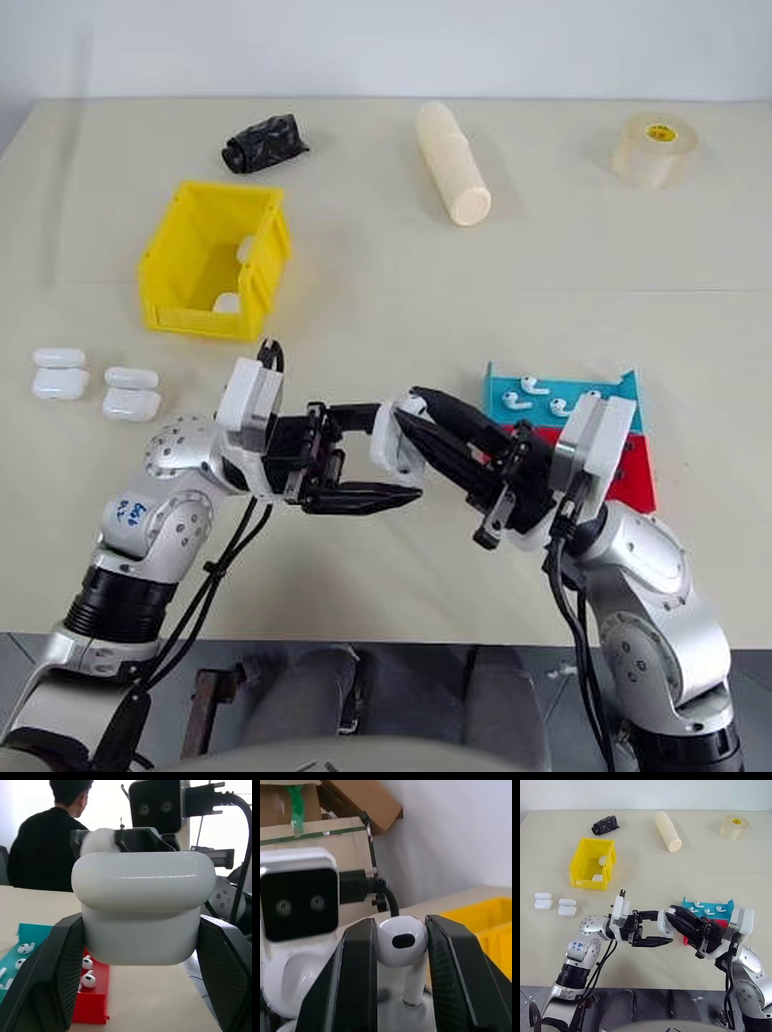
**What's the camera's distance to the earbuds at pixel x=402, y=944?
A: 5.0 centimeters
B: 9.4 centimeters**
B

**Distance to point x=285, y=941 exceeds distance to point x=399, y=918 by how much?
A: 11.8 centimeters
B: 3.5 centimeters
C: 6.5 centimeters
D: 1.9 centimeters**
C

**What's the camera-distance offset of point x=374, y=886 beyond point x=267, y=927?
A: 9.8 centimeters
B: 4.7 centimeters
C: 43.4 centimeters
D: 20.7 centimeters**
B

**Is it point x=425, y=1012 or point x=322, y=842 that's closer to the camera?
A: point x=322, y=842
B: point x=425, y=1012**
B

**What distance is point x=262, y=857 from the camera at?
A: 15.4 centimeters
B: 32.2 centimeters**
A

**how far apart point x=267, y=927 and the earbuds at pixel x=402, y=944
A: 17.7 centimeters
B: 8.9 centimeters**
B

